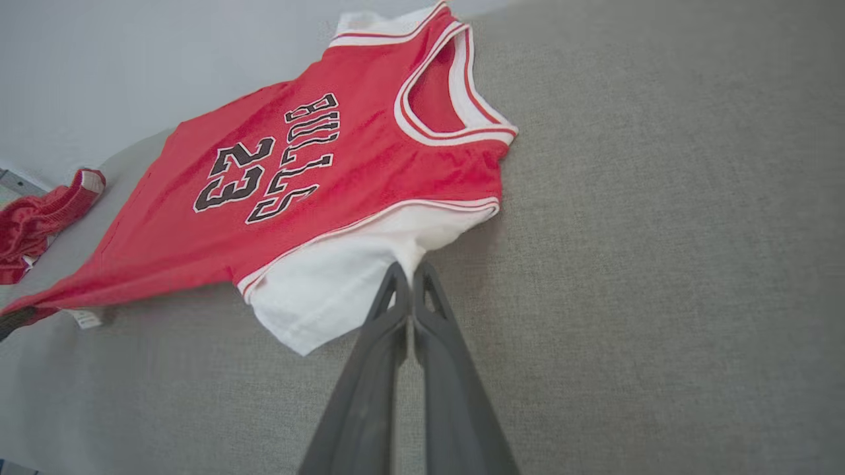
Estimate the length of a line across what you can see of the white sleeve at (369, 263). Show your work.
True size: about 12.7 cm
Edges: (262, 324), (468, 209)
Size in pixels = sqrt((468 - 262)^2 + (324 - 209)^2) = 236 px
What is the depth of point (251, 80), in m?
0.629
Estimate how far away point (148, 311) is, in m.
0.273
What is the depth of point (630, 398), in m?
0.143
